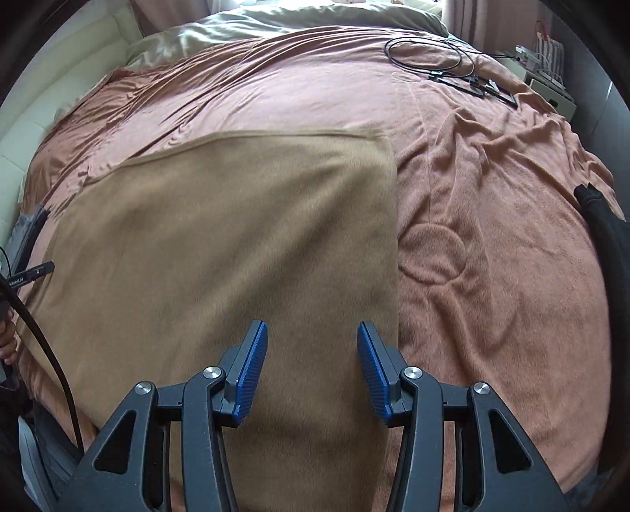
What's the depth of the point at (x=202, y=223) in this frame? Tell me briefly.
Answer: Maybe 0.19 m.
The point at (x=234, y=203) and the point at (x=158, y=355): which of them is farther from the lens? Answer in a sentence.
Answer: The point at (x=234, y=203), it's more distant.
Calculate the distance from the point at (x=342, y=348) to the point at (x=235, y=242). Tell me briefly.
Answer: 0.10 m or so.
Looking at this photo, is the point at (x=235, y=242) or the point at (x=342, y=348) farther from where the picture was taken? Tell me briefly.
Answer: The point at (x=235, y=242), by depth.
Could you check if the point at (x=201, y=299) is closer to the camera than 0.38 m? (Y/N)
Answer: Y
